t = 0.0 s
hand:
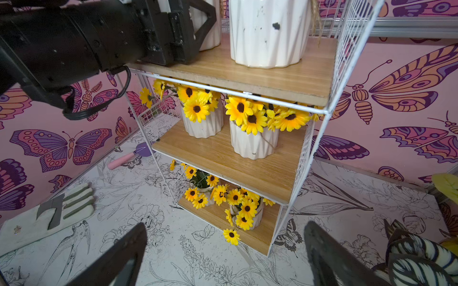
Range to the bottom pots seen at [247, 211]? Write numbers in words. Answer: Thirty-four centimetres.
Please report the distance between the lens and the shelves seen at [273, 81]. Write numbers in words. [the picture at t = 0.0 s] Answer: Sixteen centimetres.
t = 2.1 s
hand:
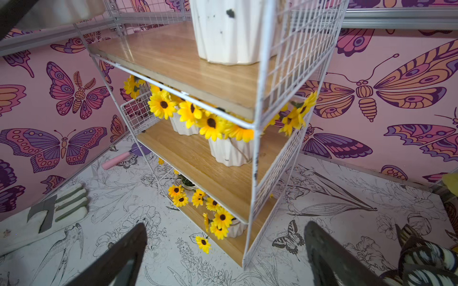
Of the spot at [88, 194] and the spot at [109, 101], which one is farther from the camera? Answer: The spot at [109, 101].
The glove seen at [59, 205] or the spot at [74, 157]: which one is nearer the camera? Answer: The glove seen at [59, 205].
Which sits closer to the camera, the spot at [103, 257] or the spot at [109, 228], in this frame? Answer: The spot at [103, 257].
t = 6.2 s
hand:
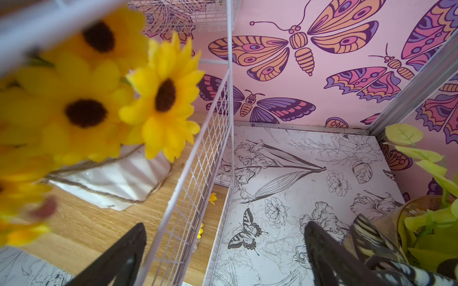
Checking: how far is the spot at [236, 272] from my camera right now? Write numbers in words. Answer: Thirty-two centimetres.
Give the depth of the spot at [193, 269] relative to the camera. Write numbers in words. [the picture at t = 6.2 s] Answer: Thirty-two centimetres.
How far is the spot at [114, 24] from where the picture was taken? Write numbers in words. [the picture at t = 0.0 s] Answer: Sixteen centimetres.
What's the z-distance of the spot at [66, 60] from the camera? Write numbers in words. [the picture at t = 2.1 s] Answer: Fifty-seven centimetres.
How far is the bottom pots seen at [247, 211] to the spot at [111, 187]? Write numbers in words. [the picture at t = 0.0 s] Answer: Fifty-two centimetres.
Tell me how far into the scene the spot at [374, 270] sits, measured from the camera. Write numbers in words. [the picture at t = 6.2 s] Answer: Thirteen centimetres.
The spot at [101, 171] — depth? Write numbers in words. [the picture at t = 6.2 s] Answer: Twelve centimetres.
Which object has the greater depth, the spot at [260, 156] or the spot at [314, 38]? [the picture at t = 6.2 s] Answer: The spot at [260, 156].
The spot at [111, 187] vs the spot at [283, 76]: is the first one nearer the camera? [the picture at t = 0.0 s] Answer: No.
